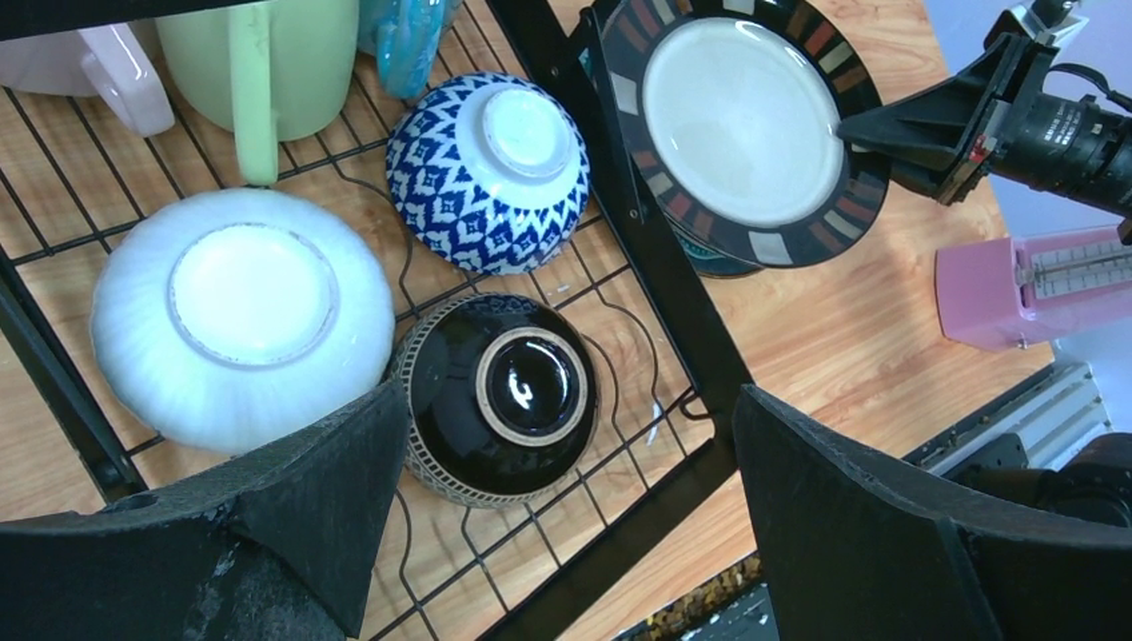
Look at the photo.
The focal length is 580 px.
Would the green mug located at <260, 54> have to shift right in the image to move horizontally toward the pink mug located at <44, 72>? no
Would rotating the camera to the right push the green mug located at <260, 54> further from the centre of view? yes
